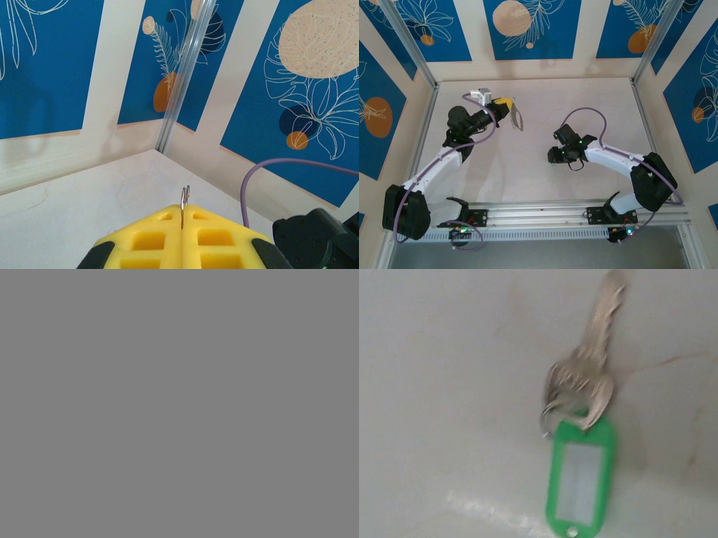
Question: i need the depth for the green plastic tag seen at (578, 479)
Answer in m. Return JSON.
Answer: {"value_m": 0.140}

Question: Say the depth of the key seen at (592, 360). Answer in m. Return JSON.
Answer: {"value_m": 0.138}

Question: Along the viewing direction, how far away is pixel (654, 498) in m? Return JSON.
Answer: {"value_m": 0.134}

Question: Estimate depth: pixel (371, 272). Answer in m. Return JSON.
Answer: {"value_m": 0.168}

Question: What's the length of the vector from the key seen at (592, 360) to the green plastic tag seen at (578, 479) in m? Return JSON.
Answer: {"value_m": 0.044}

Question: How far is pixel (449, 377) from me, looking through this camera in m? Return JSON.
Answer: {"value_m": 0.159}

